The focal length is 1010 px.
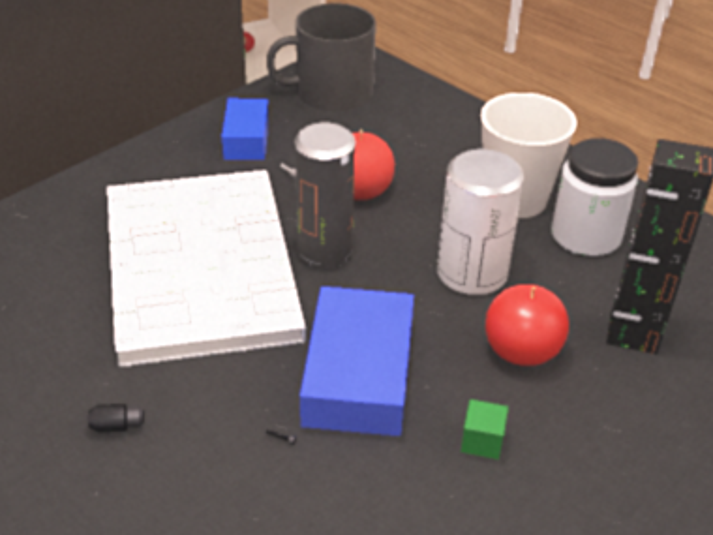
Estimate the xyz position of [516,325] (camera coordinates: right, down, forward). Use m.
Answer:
(0.132, 0.048, 0.829)

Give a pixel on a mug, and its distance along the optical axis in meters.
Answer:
(331, 62), 1.129 meters

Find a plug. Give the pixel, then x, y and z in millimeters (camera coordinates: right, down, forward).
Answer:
(115, 417), at (-190, 118, 789)

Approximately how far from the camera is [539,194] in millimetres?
1006

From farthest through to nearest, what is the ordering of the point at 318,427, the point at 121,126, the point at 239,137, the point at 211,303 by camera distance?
the point at 121,126, the point at 239,137, the point at 211,303, the point at 318,427

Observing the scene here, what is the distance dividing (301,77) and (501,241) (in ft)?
1.261

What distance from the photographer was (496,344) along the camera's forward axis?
0.847 meters

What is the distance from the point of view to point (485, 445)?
78.4 centimetres

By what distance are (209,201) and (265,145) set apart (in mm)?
131

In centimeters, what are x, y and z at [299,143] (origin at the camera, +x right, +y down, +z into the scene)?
(-5.0, -10.7, 88.3)

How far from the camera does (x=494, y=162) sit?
2.907ft

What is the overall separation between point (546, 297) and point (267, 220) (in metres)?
0.293

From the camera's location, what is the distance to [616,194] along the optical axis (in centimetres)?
92.9

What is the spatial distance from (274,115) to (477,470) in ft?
1.761

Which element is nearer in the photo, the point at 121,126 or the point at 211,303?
the point at 211,303

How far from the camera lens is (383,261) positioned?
0.970 m

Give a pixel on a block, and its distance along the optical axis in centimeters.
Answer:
[246, 130], 108.4 centimeters

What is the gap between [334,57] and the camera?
112.5 centimetres

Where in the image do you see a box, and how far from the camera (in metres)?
(357, 361), 0.816 metres

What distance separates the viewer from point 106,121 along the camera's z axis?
1385 millimetres
